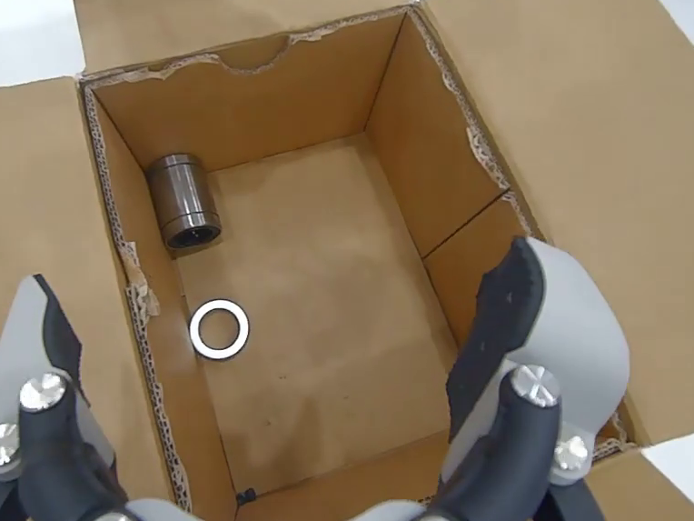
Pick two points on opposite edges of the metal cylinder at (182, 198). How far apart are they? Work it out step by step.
Real size ≈ 8.2 cm
Edges: (170, 154), (195, 246)
Apparent size = √((195 - 170)² + (246 - 154)²) = 95 px
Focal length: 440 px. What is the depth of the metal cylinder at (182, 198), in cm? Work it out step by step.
Depth = focal length · real size / apparent size = 440 · 8.2 / 95 = 38.0 cm
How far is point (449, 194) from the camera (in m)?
0.305
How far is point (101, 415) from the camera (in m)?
0.209
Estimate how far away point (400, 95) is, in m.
0.335
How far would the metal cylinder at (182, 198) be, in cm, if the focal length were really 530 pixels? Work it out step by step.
Depth = focal length · real size / apparent size = 530 · 8.2 / 95 = 45.7 cm
